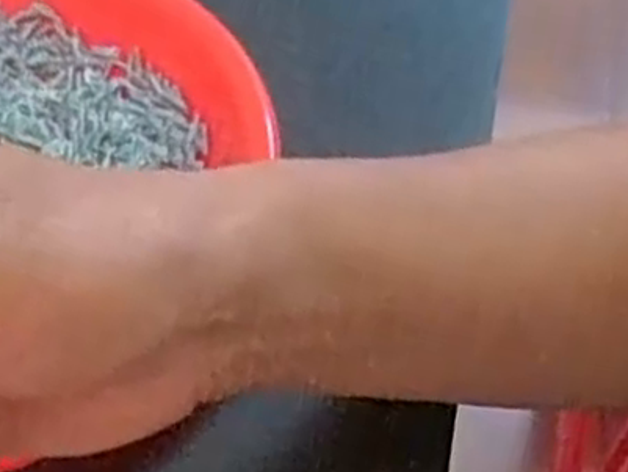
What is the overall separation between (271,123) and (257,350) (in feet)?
0.501

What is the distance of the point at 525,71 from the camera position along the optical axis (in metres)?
1.777

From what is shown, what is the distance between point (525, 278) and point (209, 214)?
0.100 metres

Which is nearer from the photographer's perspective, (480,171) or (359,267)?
(359,267)

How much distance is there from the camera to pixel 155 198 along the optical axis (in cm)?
22.9

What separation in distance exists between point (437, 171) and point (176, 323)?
98 millimetres

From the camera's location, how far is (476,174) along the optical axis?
29.6cm

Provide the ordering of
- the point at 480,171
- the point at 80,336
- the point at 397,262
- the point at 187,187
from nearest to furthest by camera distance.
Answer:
the point at 80,336
the point at 187,187
the point at 397,262
the point at 480,171

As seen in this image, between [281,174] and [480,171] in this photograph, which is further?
[480,171]

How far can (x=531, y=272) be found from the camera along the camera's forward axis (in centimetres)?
29.4

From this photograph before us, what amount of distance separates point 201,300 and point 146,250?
0.056 ft

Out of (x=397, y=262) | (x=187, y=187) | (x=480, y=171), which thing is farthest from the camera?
(x=480, y=171)

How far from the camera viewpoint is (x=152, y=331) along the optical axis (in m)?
0.218

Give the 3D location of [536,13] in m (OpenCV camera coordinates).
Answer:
(0.333, -0.333, 1.691)

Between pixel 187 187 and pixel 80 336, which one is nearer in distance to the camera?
pixel 80 336

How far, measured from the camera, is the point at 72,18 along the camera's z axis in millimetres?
428

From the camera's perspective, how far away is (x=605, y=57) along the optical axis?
70.09 inches

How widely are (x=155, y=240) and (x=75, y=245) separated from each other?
1.9cm

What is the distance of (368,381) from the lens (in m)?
0.285

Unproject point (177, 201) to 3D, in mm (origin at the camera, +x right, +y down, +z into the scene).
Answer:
(-30, -7, 232)

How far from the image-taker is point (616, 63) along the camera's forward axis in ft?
5.915

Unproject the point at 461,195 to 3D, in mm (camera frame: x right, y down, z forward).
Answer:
(39, -10, 290)
